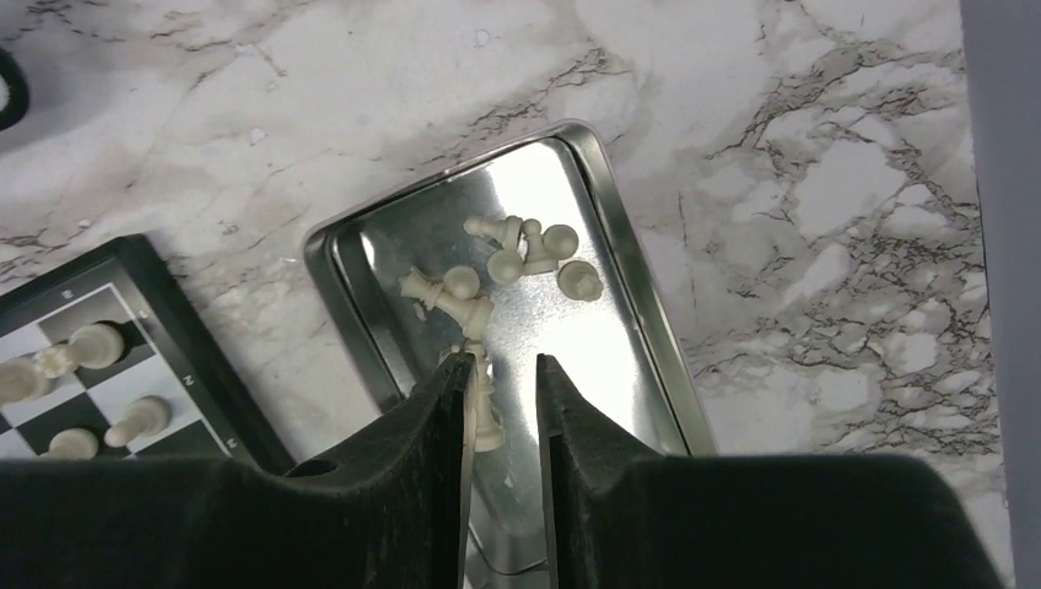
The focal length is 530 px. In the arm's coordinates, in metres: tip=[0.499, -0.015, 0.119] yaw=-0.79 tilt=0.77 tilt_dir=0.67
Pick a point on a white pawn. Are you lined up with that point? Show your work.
White pawn: at (146, 417)
Where the gripper would land if lowered straight down: (491, 321)
Error right in the image ≈ -0.139 m
Error up in the image ≈ -0.035 m
Image right, in the arm's axes = (cos(yaw), sin(yaw)) = (cos(-0.79), sin(-0.79)) = (0.704, -0.710)
Image up, in the arm's axes = (-sin(yaw), cos(yaw)) = (0.710, 0.704)
Move = error right × image right + error up × image up = -0.139 × (0.704, -0.710) + (-0.035) × (0.710, 0.704) = (-0.123, 0.074) m
New position = tip + move = (0.499, -0.015) + (-0.123, 0.074) = (0.376, 0.059) m
Length of the move = √((-0.123)² + 0.074²) = 0.144 m
Lined up (within 0.02 m)? 0.144 ≥ 0.02, so no
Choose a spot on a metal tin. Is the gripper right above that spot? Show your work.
Metal tin: at (540, 178)
Where the gripper would land if lowered straight down: (491, 321)
Error right in the image ≈ 0.023 m
Error up in the image ≈ 0.062 m
Image right, in the arm's axes = (cos(yaw), sin(yaw)) = (cos(-0.79), sin(-0.79)) = (0.704, -0.710)
Image up, in the arm's axes = (-sin(yaw), cos(yaw)) = (0.710, 0.704)
Move = error right × image right + error up × image up = 0.023 × (0.704, -0.710) + 0.062 × (0.710, 0.704) = (0.060, 0.027) m
New position = tip + move = (0.499, -0.015) + (0.060, 0.027) = (0.559, 0.012) m
Length of the move = √(0.060² + 0.027²) = 0.066 m
Lined up (within 0.02 m)? 0.066 ≥ 0.02, so no
